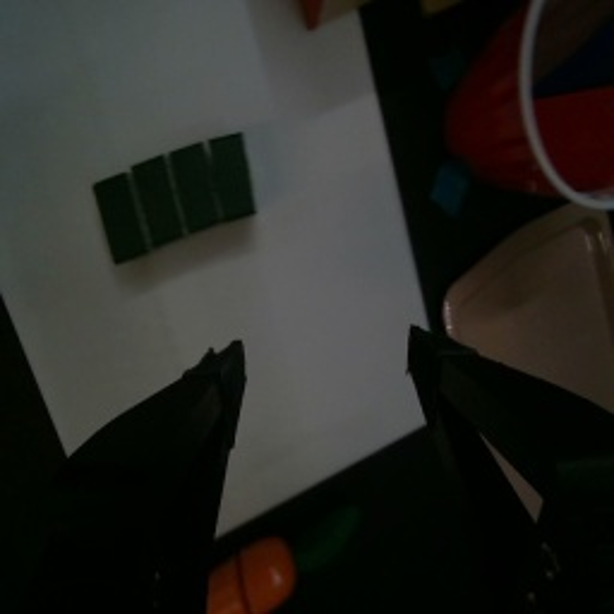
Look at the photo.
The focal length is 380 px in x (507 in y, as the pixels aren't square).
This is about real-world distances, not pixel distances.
point (154, 63) ↔ point (360, 229) distance = 195 mm
point (272, 382) to point (324, 214) straight line = 122 mm
distance from camera to point (360, 229) = 329 mm
depth reading for point (272, 382) = 341 mm
